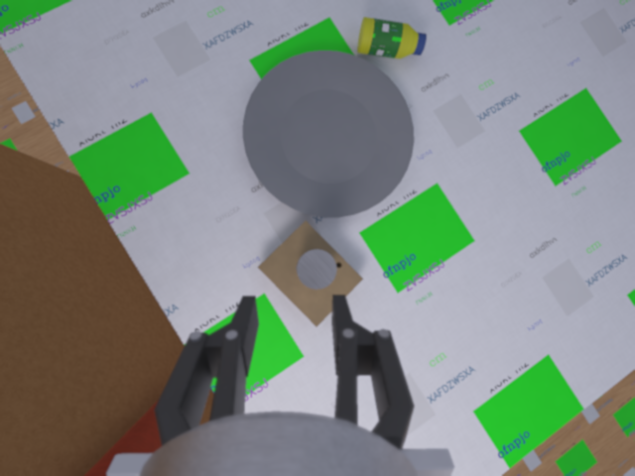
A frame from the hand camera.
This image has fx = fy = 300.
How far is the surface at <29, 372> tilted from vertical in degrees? 0
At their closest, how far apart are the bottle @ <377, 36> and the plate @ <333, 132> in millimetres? 8
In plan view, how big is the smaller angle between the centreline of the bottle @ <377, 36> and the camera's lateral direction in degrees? 5
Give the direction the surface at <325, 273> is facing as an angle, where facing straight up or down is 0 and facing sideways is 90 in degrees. 0
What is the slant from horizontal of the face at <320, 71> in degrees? 14
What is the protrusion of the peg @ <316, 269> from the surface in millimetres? 68
